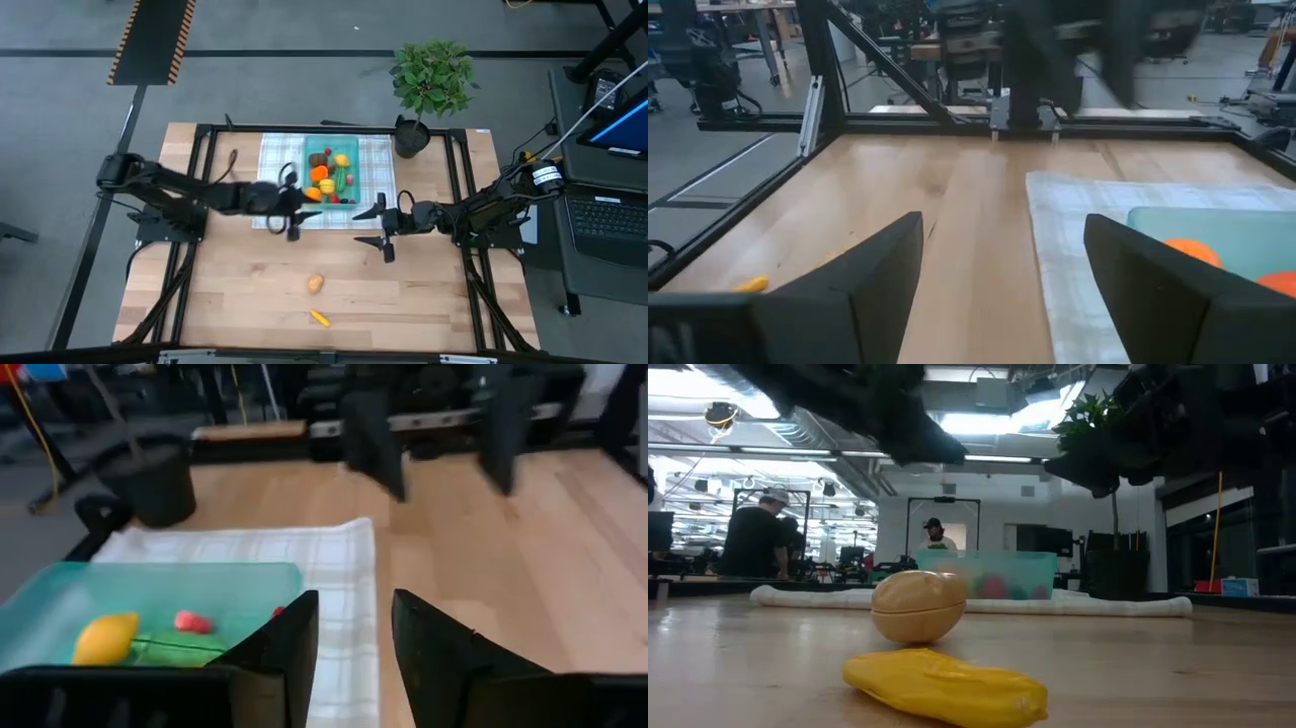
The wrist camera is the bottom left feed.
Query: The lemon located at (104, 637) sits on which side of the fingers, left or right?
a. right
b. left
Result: b
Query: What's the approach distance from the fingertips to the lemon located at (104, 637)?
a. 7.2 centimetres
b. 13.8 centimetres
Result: b
